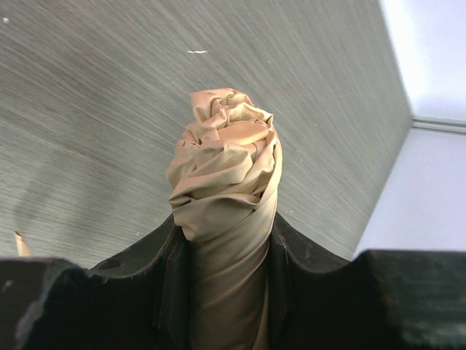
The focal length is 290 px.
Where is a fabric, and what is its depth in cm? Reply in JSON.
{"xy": [223, 171], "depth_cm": 9.4}
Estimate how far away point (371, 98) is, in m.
0.59
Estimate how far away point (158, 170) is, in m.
0.30
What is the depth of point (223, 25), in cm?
31.0
